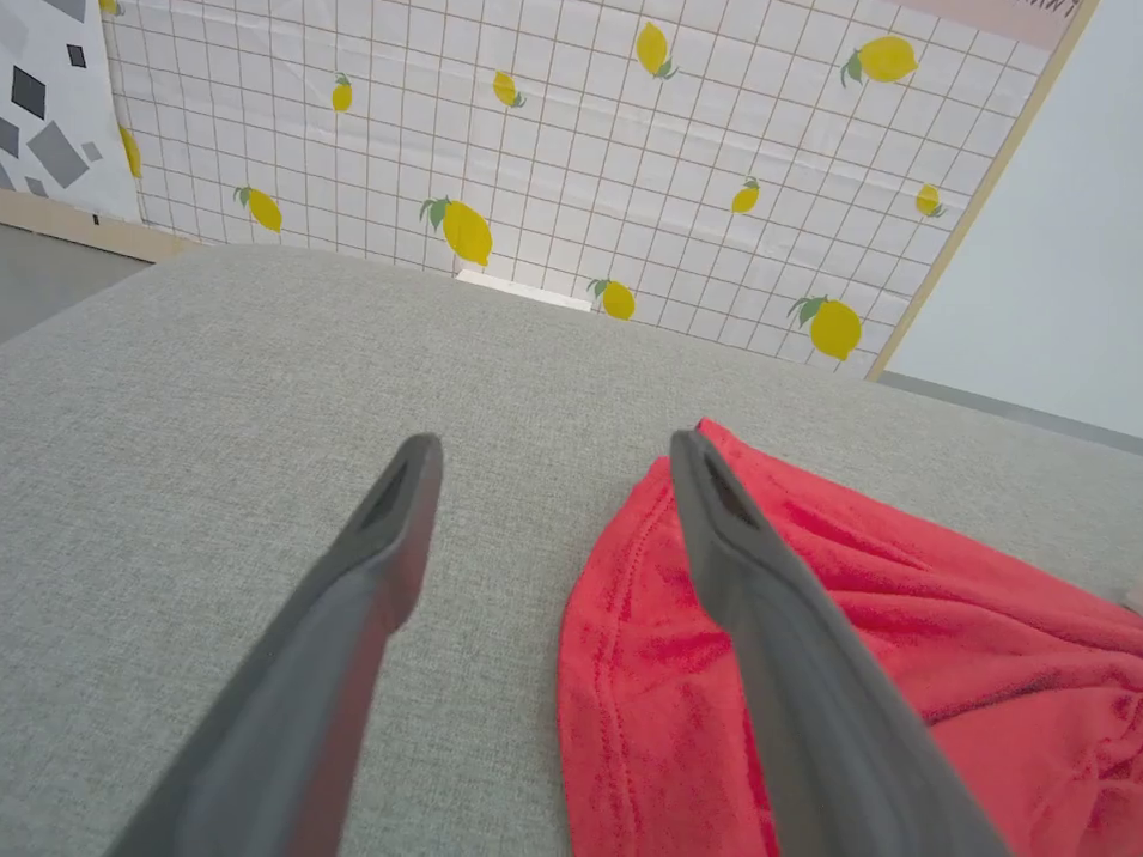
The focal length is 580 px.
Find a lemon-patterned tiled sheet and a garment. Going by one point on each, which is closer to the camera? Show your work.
Lemon-patterned tiled sheet: pixel (701, 163), depth ≈ 79.7 cm
Garment: pixel (1105, 749), depth ≈ 18.0 cm
Compare the depths: 18.0 < 79.7
Answer: garment
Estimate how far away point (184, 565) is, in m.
0.197
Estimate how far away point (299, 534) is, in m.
0.214
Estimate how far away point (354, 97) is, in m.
0.816
